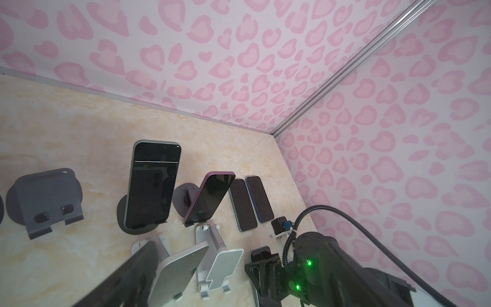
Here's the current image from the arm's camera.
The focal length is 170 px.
Prompt: one word, left or right: which side of the empty grey stand at pixel (45,196) is the empty white stand at pixel (223,268) on in the picture? Answer in JSON.
Response: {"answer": "right"}

Prompt: The empty grey stand at pixel (45,196) won't move. To reach it, does the empty white stand at pixel (223,268) go up or down in the image? Answer in JSON.
Response: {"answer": "up"}

